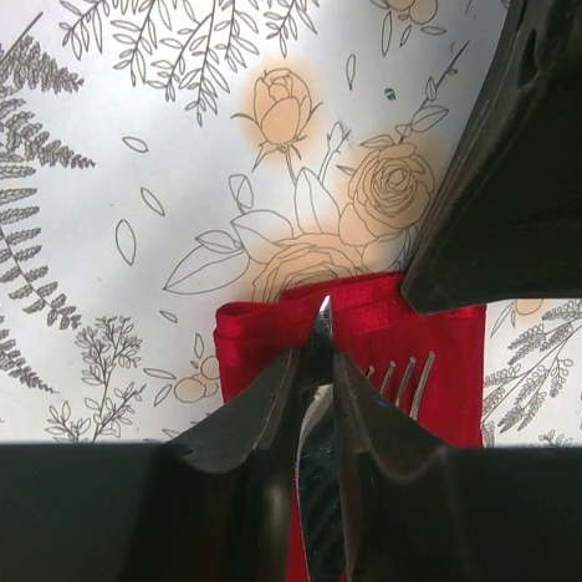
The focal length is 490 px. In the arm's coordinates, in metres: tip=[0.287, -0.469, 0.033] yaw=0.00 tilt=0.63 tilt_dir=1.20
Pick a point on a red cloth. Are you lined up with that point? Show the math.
Red cloth: at (377, 328)
Going straight down, the gripper lands at: (315, 361)
Offset right in the picture ≈ 0.019 m
Offset up in the picture ≈ 0.011 m
Picture right, in the arm's axes = (cos(yaw), sin(yaw)) = (cos(0.00), sin(0.00)) = (1.000, 0.000)
Picture up, in the arm's axes = (-sin(yaw), cos(yaw)) = (0.000, 1.000)
Move = offset right × picture right + offset up × picture up = 0.019 × (1.000, 0.000) + 0.011 × (0.000, 1.000) = (0.019, 0.011) m
Goal = tip + move = (0.287, -0.469) + (0.019, 0.011) = (0.306, -0.458) m
Distance to move = √(0.019² + 0.011²) = 0.022 m
Lined up (within 0.02 m)? 0.022 ≥ 0.02, so no
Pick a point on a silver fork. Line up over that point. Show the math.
Silver fork: at (430, 360)
Going straight down, the gripper lands at: (315, 361)
Offset right in the picture ≈ 0.038 m
Offset up in the picture ≈ -0.001 m
Picture right, in the arm's axes = (cos(yaw), sin(yaw)) = (cos(0.00), sin(0.00)) = (1.000, 0.000)
Picture up, in the arm's axes = (-sin(yaw), cos(yaw)) = (0.000, 1.000)
Move = offset right × picture right + offset up × picture up = 0.038 × (1.000, 0.000) + (-0.001) × (0.000, 1.000) = (0.038, -0.001) m
Goal = tip + move = (0.287, -0.469) + (0.038, -0.001) = (0.325, -0.470) m
Distance to move = √(0.038² + (-0.001)²) = 0.038 m
Lined up to begin with (within 0.02 m)? 0.038 ≥ 0.02, so no
